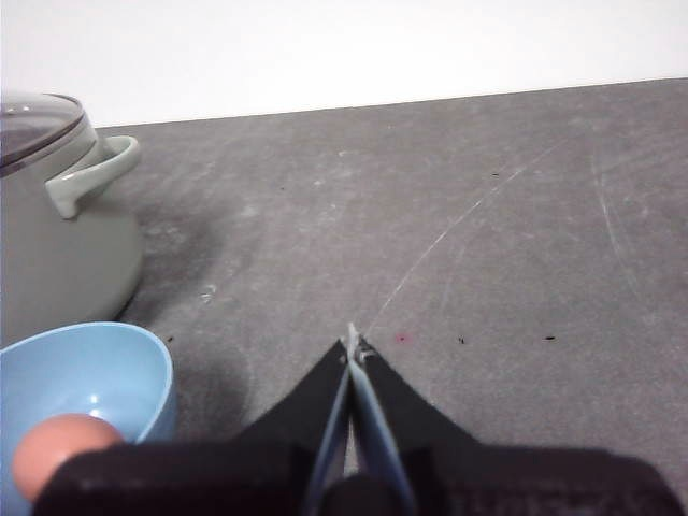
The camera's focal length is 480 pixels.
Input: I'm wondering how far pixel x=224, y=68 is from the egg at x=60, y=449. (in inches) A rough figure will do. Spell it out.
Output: twenty-six inches
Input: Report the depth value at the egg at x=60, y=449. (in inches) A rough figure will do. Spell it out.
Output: nine inches
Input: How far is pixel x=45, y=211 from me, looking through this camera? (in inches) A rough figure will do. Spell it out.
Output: eleven inches
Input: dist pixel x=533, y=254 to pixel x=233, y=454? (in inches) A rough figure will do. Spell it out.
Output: fourteen inches
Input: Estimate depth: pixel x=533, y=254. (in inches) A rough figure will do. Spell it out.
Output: fifteen inches
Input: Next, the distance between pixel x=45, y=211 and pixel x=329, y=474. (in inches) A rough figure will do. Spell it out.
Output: ten inches
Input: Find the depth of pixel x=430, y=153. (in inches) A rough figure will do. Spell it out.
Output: twenty-two inches
